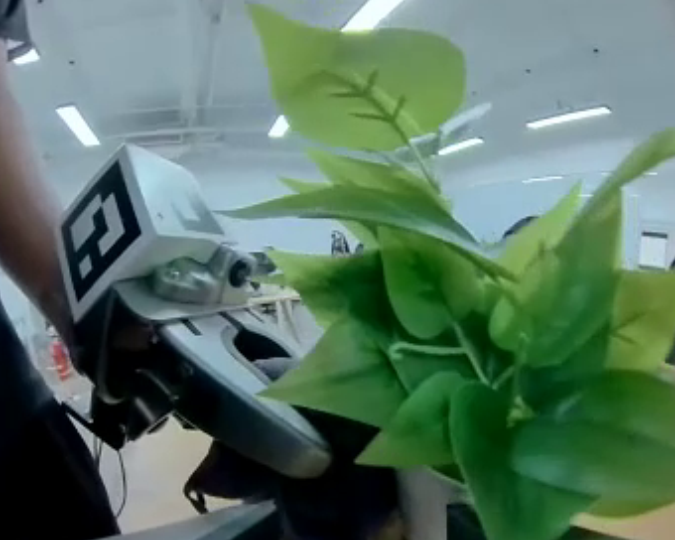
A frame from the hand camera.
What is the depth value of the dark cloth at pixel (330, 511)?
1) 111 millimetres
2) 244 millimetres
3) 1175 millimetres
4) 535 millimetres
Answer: 1
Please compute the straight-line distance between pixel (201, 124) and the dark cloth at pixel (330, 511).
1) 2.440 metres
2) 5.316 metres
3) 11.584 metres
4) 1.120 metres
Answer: 2
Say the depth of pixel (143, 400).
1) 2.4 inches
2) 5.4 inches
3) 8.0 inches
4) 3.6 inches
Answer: 2
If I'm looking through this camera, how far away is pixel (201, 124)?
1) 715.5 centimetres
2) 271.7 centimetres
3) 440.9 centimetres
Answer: 3
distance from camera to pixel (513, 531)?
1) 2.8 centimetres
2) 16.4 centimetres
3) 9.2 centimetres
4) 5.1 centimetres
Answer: 4
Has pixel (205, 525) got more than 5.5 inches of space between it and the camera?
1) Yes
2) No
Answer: 2
